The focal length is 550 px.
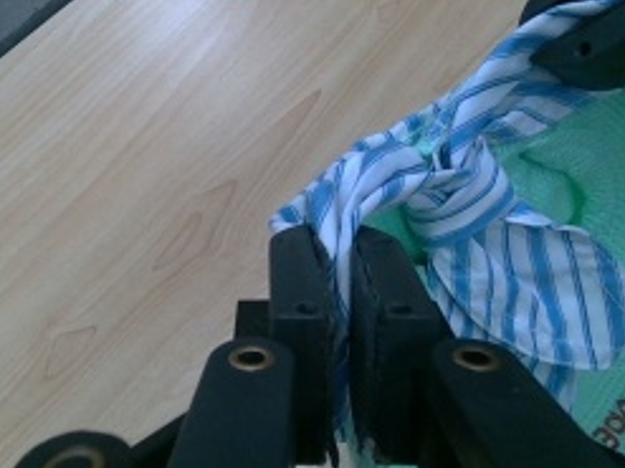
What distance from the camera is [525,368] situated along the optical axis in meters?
0.069

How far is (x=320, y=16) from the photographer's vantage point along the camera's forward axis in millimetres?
332

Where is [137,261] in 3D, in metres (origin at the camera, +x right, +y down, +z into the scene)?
(-0.085, 0.014, 0.262)

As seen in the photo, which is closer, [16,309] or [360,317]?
[360,317]

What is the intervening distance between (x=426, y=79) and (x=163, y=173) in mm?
151

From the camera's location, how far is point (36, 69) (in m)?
0.327

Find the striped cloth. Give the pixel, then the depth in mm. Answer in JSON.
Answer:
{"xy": [471, 190], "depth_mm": 108}

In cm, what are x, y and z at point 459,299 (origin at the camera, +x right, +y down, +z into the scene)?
(3.2, 1.5, 12.5)

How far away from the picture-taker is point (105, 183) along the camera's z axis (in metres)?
0.285

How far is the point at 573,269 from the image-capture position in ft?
0.414

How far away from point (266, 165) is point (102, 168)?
9.0cm

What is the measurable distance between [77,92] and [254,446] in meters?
0.312

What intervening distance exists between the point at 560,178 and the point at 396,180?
0.258 ft

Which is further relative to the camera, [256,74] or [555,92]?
[256,74]

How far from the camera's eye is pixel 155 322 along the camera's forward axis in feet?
0.811

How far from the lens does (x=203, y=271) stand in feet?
0.845

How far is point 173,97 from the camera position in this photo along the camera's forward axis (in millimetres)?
310

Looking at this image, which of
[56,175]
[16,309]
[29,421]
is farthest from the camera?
[56,175]
